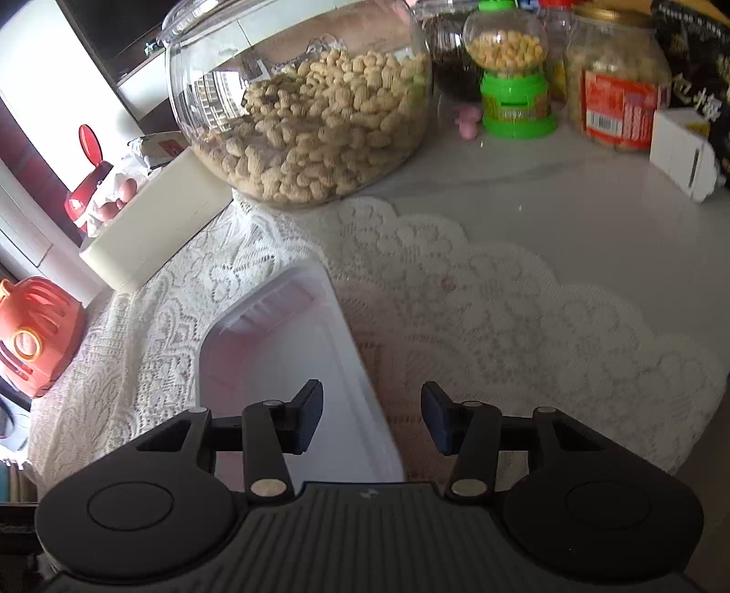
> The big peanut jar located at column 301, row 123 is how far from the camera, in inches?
Around 11.3 inches
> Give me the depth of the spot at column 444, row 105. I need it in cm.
Around 36.1 centimeters
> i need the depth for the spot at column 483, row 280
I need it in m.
Around 0.205 meters
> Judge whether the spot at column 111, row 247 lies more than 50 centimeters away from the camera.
No
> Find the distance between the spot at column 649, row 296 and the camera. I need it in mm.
Around 155 millimeters
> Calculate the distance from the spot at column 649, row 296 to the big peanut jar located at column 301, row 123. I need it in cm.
Around 31.9 centimeters
